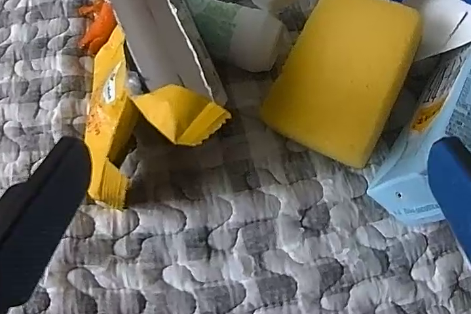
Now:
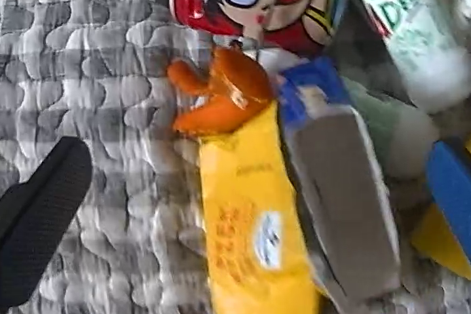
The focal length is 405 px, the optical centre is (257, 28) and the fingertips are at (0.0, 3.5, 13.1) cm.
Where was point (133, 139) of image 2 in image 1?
[51, 56]
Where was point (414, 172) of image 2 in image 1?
[264, 64]
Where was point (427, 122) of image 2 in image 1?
[270, 18]
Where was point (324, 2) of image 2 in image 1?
out of view
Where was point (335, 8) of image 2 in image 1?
out of view
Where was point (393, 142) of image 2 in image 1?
[236, 33]
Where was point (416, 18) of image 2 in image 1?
out of view
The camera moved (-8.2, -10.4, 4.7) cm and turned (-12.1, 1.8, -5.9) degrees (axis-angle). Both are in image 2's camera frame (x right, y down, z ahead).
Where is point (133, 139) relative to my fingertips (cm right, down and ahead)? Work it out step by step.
In image 1: (51, 56)
Lens distortion: noticeable, but triangulation still works here
Without the rotation = (51, 56) rotated by (12.1, -1.8, 5.9) degrees = (34, -53)
Shift in y = -53 - 139 = -192 px
Pixels from centre = -53 - 28 = -81 px
Depth = (focal length * move down - pixels from centre * move ahead) / shift = (405 * (-10.4) - (-81) * 4.7) / (-192) = (-4212 - (-380.7)) / (-192) = -3831.3 / (-192) = 20.0 cm
Right of the camera ~ -6.5 cm
Down from the camera ~ 5.8 cm
From the fingertips = (right, down, depth) - fingertips = (-6.5, 5.8, 20.0) - (0.0, 3.5, 13.1) = (-6.5, 2.3, 6.9) cm
Between the fingers? no
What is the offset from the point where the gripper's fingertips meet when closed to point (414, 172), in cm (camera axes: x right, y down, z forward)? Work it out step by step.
In image 1: (264, 64)
Lens distortion: too large to triangulate
Depth ~ 18.2 cm
Right of the camera ~ 7.8 cm
Down from the camera ~ 7.1 cm
From the fingertips = (right, down, depth) - fingertips = (7.8, 7.1, 18.2) - (0.0, 3.5, 13.1) = (7.8, 3.6, 5.1) cm
Between the fingers? no
